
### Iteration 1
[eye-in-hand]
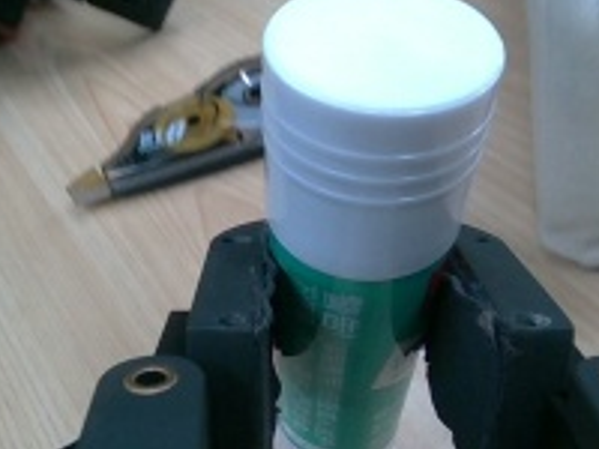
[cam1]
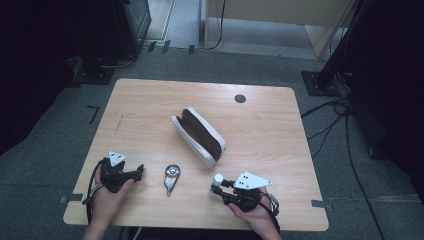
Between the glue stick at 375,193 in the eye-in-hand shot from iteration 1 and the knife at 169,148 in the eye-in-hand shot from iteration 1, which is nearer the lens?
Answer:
The glue stick.

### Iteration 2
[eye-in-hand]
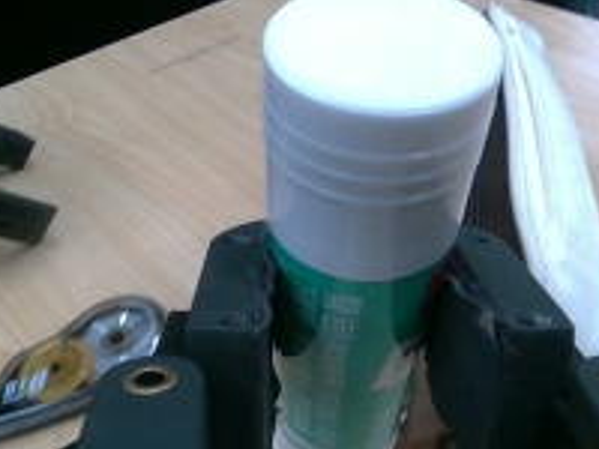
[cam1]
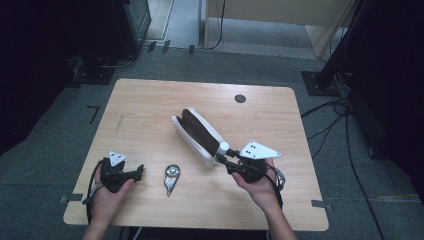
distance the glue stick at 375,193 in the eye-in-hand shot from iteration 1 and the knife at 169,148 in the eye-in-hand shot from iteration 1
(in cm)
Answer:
17.3 cm.
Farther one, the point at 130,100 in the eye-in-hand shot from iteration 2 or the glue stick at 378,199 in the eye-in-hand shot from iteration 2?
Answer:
The point at 130,100 in the eye-in-hand shot from iteration 2.
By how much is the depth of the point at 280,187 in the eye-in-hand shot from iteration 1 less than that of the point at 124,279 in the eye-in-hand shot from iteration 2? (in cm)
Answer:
24.6 cm.
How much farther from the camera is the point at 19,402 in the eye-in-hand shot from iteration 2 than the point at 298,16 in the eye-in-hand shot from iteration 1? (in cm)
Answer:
18.2 cm.
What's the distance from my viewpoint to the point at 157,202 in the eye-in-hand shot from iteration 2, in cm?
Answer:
37.2 cm.
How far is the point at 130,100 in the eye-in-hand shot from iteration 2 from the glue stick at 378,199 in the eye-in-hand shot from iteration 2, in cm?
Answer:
42.1 cm.
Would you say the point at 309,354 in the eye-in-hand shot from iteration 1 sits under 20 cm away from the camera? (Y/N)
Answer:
Y.
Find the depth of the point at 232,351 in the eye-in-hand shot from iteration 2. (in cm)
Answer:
7.3 cm.
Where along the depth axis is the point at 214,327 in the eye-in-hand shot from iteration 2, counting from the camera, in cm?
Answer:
7.3 cm.
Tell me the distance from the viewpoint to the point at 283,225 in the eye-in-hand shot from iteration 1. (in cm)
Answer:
8.4 cm.
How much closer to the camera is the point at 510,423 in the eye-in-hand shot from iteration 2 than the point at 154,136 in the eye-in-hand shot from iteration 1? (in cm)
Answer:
16.5 cm.
